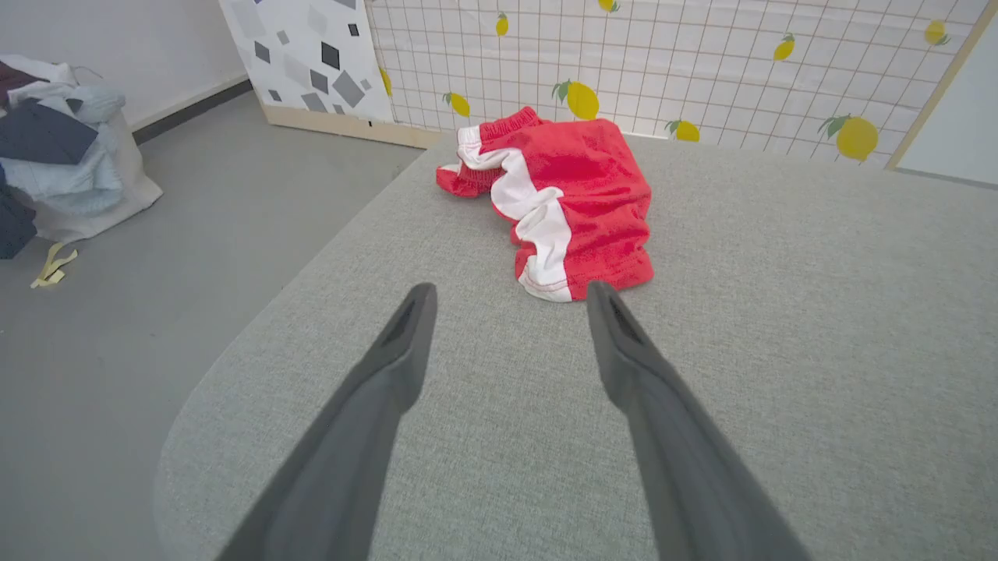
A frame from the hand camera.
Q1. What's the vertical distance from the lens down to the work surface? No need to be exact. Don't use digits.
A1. nine inches

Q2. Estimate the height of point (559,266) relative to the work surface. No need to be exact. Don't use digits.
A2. one inch

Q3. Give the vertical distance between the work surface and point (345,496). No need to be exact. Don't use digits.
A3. six inches

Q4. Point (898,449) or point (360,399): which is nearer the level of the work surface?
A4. point (898,449)

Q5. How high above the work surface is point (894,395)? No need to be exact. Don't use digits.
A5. zero inches

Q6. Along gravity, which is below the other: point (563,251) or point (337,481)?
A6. point (563,251)

